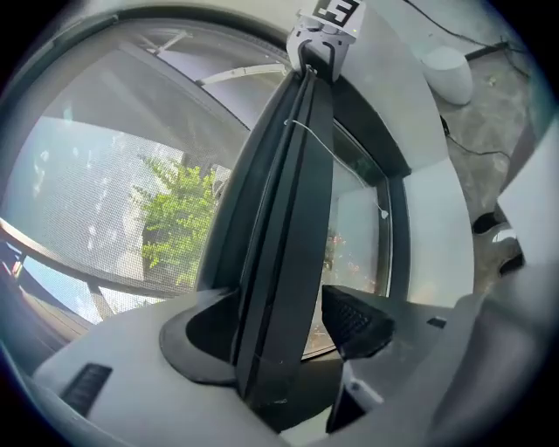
* **farther of the surface at (376, 240) and the surface at (261, 225):** The surface at (376, 240)
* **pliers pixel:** No pliers in view
* **bar in frame:** True
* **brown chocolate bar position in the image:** Not found
* **the surface at (300, 214) depth estimate:** 14.3 centimetres
